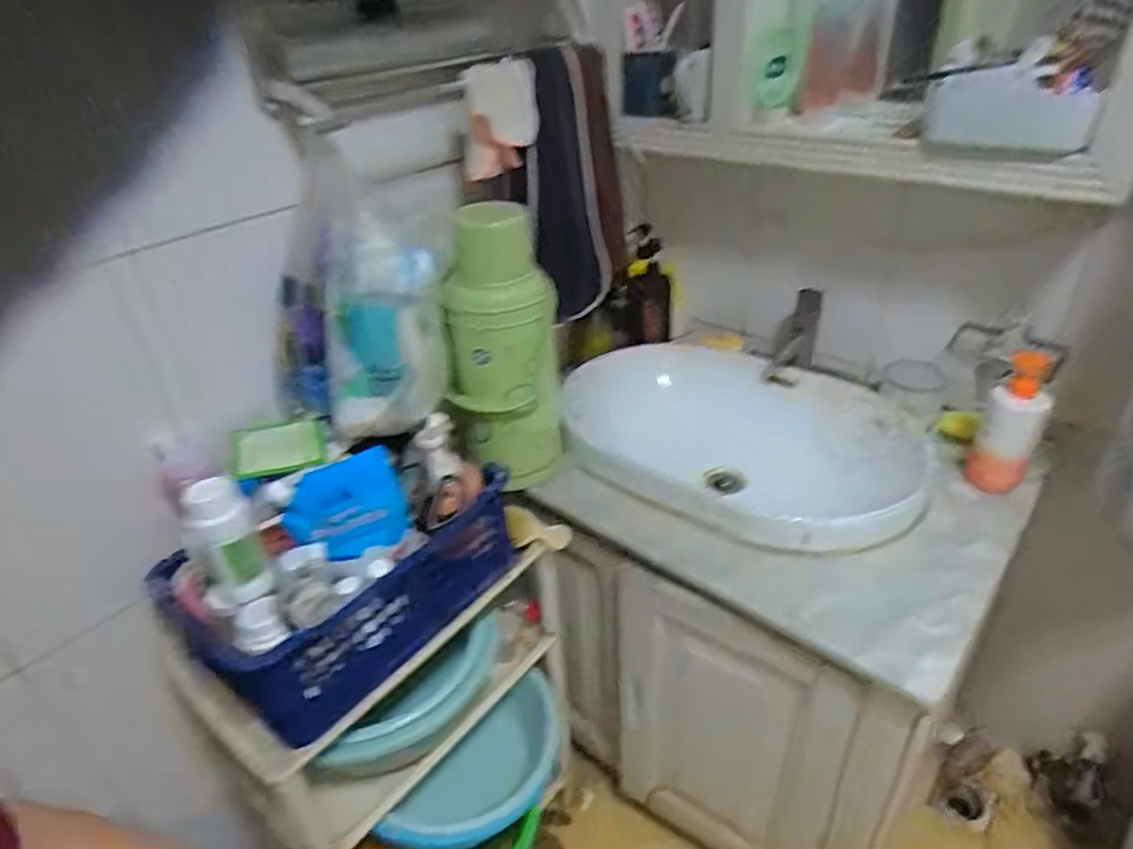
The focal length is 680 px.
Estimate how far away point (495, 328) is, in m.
0.915
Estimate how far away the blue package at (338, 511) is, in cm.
77.0
